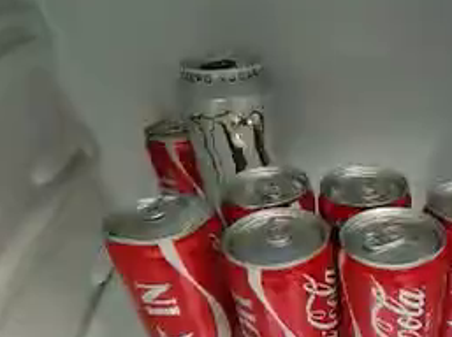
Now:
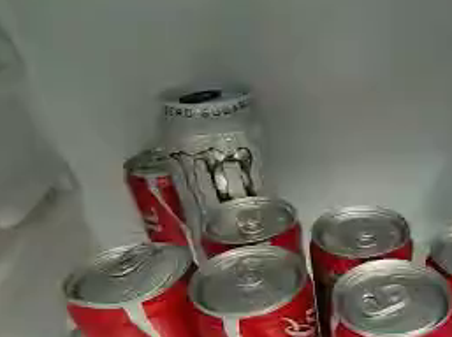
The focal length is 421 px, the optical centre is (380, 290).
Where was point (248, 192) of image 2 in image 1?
[262, 156]
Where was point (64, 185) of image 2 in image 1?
[88, 150]
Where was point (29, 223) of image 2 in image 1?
[59, 182]
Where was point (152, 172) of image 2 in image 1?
[171, 138]
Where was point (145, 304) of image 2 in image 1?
[176, 243]
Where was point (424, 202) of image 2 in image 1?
[426, 168]
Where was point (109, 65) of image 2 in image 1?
[130, 38]
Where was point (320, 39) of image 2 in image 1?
[325, 15]
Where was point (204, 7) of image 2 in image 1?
out of view
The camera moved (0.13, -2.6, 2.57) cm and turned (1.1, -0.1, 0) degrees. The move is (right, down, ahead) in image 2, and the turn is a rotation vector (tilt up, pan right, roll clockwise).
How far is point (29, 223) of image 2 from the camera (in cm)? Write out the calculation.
Match in image 1: (59, 182)
Lens distortion: too large to triangulate
Depth: about 26.5 cm
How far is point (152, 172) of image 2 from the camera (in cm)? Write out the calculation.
Match in image 1: (171, 138)
Lens distortion: small
With the camera's turn undone = (171, 138) rotated by (-1.1, 0.1, 0) degrees = (173, 147)
Disparity in y = 147 - 172 = -25 px
Pixels from centre = 147 - 290 = -143 px
Depth = (focal length * move down - pixels from centre * move ahead) / disparity = (421 * (-2.6) - (-143) * 2.57) / (-25) = (-1094.6 - (-367.51)) / (-25) = -727.09 / (-25) = 29.1 cm
